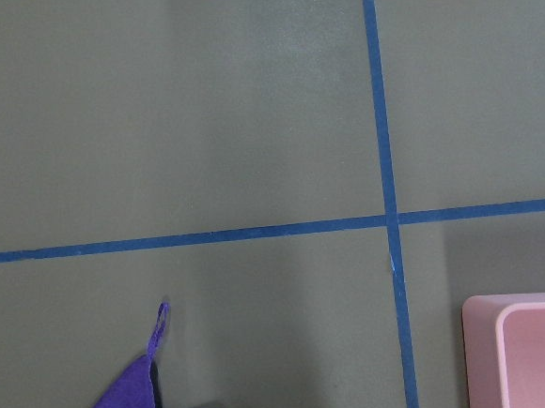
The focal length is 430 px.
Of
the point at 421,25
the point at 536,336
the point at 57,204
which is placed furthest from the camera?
the point at 57,204

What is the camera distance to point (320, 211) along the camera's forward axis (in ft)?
1.271

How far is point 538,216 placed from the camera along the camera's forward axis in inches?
14.34

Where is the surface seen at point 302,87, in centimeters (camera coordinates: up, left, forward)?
(10.7, -2.7, 39.8)

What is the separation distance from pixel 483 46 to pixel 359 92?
114 millimetres

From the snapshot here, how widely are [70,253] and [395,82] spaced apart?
13.41 inches

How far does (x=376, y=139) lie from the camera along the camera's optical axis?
0.386m

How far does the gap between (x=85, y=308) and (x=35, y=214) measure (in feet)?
0.339

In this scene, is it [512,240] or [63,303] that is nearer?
[512,240]

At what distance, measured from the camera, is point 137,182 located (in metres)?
0.411

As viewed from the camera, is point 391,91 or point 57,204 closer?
point 391,91

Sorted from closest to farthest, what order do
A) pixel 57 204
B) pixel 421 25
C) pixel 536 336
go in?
pixel 536 336 < pixel 421 25 < pixel 57 204

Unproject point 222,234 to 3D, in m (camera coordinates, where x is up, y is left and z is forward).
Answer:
(-0.027, 0.046, 0.397)

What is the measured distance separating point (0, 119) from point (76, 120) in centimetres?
8.1

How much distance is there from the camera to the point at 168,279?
1.314ft

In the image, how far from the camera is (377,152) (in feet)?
1.263

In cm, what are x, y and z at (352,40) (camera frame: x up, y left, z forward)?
(14.8, -7.3, 39.5)

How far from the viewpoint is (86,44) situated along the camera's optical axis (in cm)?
42.7

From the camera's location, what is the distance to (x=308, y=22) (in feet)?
1.317

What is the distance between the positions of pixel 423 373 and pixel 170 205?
268 mm

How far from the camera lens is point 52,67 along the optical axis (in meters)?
0.430

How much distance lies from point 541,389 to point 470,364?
0.066 m
